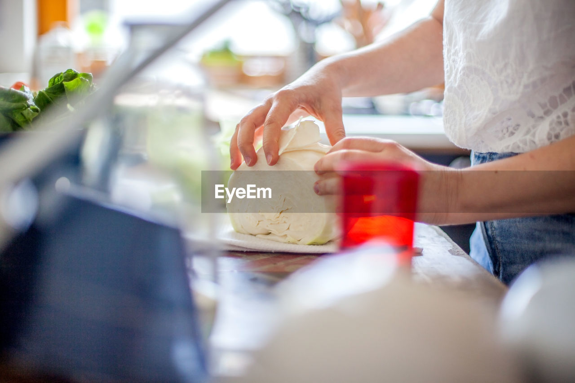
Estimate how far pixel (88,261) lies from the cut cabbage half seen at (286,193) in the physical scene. 0.380 metres.
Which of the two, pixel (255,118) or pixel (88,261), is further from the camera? Pixel (255,118).
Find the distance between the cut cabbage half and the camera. 0.964 metres.
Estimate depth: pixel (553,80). 0.929 metres.
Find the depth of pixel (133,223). 0.606 metres.
